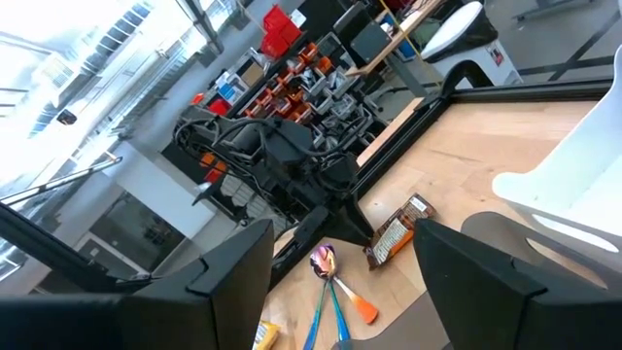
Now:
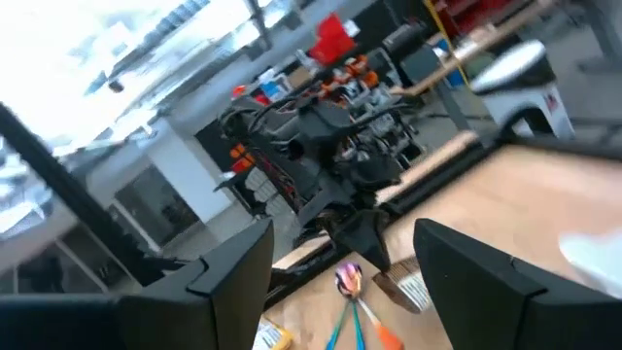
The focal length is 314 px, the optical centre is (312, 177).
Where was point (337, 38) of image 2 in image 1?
[284, 29]
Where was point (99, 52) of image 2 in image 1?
[41, 83]
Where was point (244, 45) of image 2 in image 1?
[195, 52]
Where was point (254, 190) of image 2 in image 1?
[231, 195]
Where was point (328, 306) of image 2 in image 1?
[308, 292]
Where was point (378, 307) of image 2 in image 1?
[353, 281]
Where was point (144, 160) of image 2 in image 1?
[114, 189]
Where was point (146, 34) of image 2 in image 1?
[87, 57]
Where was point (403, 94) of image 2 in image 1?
[359, 74]
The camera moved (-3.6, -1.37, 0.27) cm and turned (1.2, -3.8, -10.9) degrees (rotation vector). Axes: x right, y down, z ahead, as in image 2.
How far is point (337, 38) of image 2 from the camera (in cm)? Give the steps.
Same point in image 1: (284, 29)
Lens distortion: small
With the camera's turn undone = (284, 29) rotated by (-1.2, 3.8, 10.9) degrees = (332, 36)
Parallax in x = 332 - 337 = -5 px, too small to triangulate
Depth by eye ≈ 211.6 cm
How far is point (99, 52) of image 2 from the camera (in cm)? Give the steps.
Same point in image 1: (41, 83)
Lens distortion: small
With the camera's turn undone = (41, 83) rotated by (-1.2, 3.8, 10.9) degrees = (97, 50)
Parallax in x = 97 - 99 = -2 px, too small to triangulate
Depth by eye ≈ 356.0 cm
